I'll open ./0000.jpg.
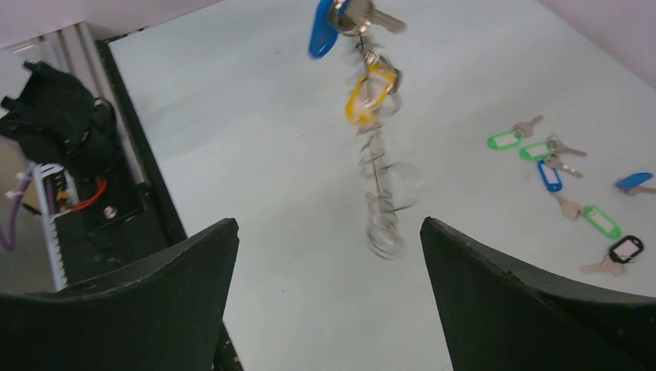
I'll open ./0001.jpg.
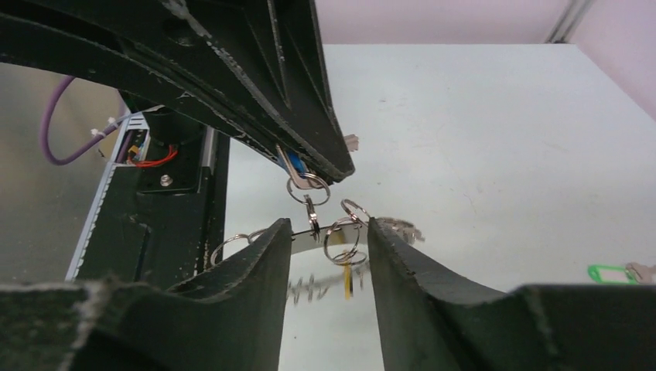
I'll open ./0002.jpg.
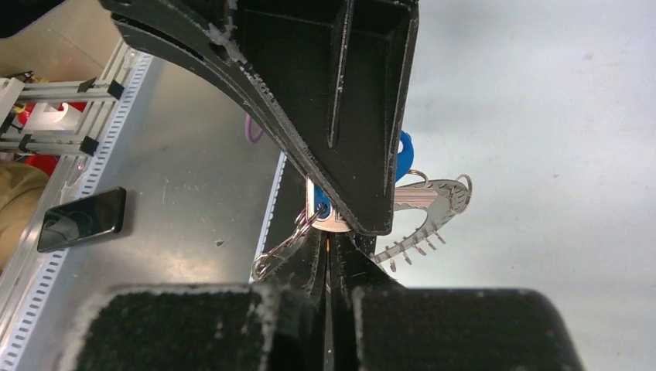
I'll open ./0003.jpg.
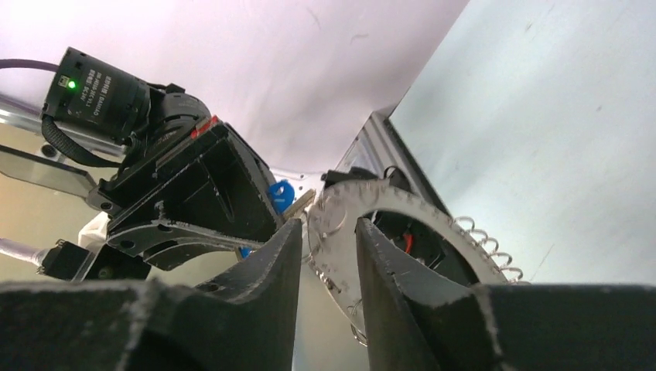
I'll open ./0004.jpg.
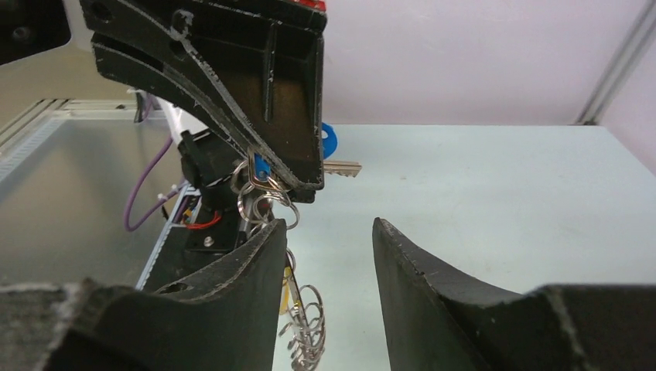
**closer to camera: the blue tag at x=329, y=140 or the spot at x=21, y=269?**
blue tag at x=329, y=140

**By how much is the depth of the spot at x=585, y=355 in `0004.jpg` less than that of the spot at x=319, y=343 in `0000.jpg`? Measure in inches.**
13.0

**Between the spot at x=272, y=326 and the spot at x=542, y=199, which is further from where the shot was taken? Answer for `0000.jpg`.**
spot at x=542, y=199

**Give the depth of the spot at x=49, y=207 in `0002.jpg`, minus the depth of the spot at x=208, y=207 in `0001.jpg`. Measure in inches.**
6.8

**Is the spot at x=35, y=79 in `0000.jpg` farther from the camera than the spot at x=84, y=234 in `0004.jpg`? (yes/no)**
no

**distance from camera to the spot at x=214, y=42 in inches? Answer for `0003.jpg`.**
24.1

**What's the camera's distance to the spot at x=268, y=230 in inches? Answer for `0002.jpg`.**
17.5

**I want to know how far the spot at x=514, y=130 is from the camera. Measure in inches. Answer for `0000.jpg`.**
18.7

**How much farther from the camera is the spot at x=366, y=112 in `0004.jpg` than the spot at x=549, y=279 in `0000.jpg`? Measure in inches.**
27.7

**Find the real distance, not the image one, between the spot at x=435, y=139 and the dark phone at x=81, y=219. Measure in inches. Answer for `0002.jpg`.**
21.9

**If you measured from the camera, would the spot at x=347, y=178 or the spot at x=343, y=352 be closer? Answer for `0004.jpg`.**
spot at x=343, y=352

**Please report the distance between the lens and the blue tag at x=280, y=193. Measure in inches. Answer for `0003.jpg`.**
7.1

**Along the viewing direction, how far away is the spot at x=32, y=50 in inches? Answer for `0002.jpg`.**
51.2

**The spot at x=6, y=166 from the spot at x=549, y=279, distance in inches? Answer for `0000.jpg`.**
25.0

